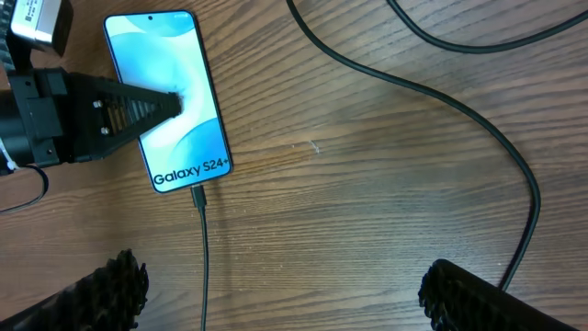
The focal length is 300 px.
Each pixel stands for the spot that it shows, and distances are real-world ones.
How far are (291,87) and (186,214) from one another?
194 millimetres

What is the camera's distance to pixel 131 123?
24.6cm

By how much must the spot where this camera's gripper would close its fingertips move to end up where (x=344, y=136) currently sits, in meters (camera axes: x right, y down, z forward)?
(0.045, -0.059, 0.162)

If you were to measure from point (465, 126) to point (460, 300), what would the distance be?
17.9cm

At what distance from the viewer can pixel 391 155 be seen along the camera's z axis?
0.808ft

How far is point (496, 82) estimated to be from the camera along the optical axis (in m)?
0.207

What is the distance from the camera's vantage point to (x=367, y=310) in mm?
292

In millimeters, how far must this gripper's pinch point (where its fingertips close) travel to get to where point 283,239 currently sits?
216

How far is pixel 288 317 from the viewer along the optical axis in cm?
33.1

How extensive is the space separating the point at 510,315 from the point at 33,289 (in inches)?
28.26

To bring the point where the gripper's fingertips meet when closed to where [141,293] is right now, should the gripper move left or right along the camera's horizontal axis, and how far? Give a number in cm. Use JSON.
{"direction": "left", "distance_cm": 4.6}

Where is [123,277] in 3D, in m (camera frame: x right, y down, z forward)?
(-0.046, 0.031, 0.081)

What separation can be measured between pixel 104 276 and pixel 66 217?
45.9 centimetres

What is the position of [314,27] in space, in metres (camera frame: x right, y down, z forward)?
(0.019, -0.112, 0.242)

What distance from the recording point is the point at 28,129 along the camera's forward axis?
0.195m

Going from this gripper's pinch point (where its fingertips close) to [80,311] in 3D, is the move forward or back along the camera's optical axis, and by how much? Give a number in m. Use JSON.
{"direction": "back", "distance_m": 0.030}

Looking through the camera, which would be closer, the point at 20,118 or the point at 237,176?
the point at 20,118

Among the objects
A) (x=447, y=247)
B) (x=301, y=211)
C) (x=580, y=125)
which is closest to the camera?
(x=580, y=125)

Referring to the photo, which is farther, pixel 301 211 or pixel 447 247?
pixel 301 211

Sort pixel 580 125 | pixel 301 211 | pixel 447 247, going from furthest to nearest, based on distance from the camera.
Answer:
pixel 301 211, pixel 447 247, pixel 580 125

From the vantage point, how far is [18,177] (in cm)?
45.3

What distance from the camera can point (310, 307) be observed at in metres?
0.316

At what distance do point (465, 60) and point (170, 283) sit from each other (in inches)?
15.98

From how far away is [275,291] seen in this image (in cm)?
32.8

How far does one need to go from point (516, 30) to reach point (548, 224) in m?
0.141

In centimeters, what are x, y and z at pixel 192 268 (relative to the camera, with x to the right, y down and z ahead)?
(-12.2, 12.9, 36.7)

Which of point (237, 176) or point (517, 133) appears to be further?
point (237, 176)
